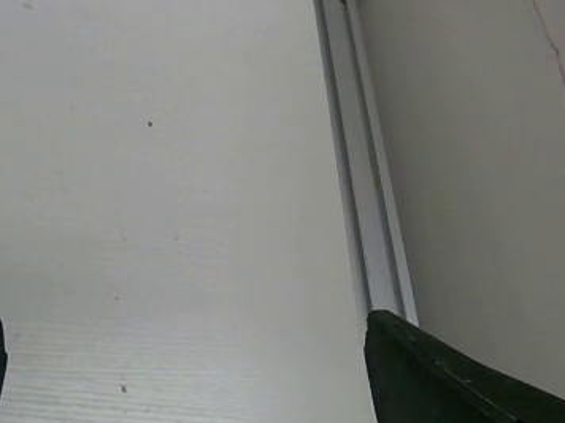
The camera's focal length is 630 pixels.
pixel [94, 165] camera depth (inches): 17.6
closer to camera (pixel [332, 163] vs pixel [518, 392]): pixel [518, 392]
pixel [300, 29] camera distance (inches): 24.3
camera range to pixel [442, 255] (inches): 21.2
